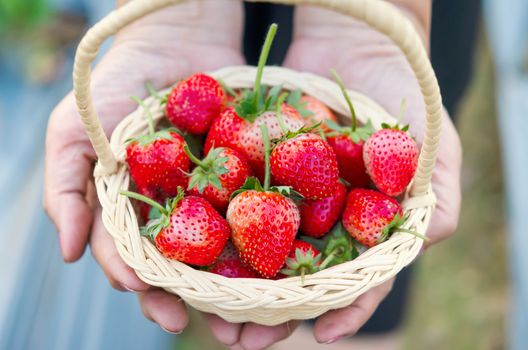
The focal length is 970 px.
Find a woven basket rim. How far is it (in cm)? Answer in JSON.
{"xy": [260, 285], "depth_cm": 41.0}
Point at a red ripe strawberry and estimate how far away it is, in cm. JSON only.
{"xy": [263, 222], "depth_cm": 41.6}
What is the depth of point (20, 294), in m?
0.598
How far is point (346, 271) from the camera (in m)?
0.417
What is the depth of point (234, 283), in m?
0.411
